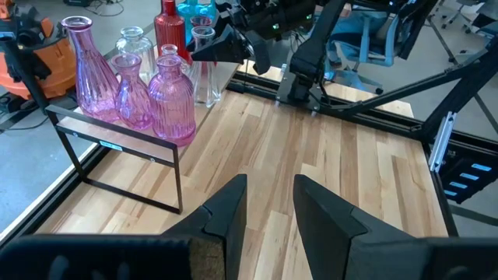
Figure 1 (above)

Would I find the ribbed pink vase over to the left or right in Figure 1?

Left

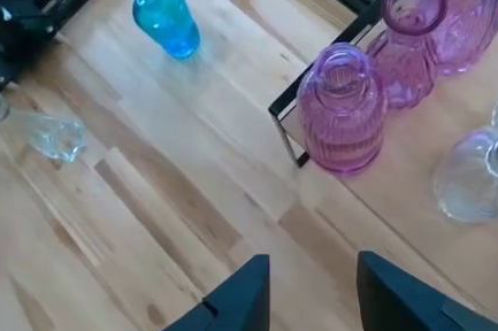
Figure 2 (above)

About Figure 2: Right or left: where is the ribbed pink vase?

Right

